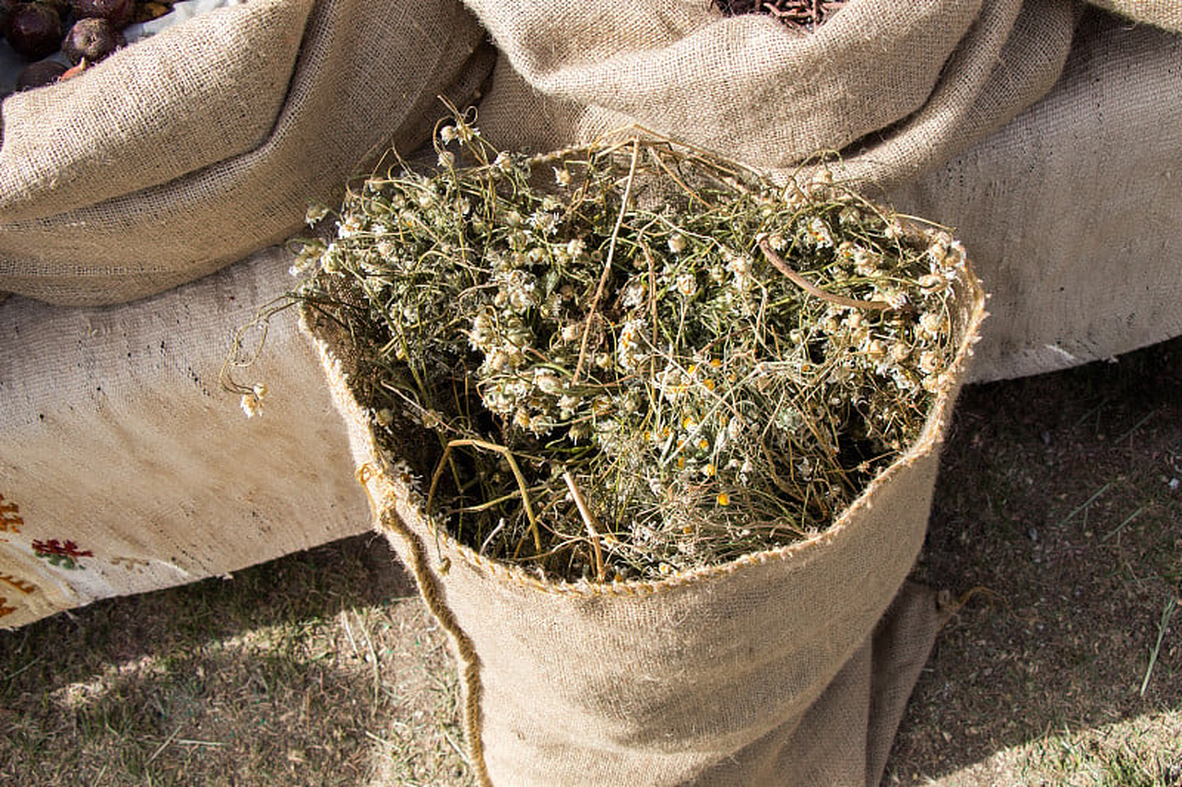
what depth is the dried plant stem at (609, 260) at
Around 87.7 centimeters.
